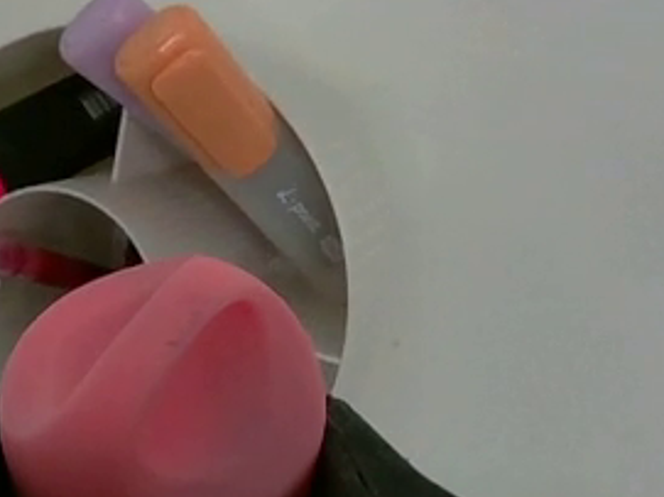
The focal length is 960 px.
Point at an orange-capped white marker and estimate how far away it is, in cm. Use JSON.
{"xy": [175, 64], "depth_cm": 21.5}
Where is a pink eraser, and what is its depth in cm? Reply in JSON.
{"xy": [162, 392], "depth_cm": 11.0}
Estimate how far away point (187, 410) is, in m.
0.111
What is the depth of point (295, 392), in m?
0.120
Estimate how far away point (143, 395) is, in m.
0.109
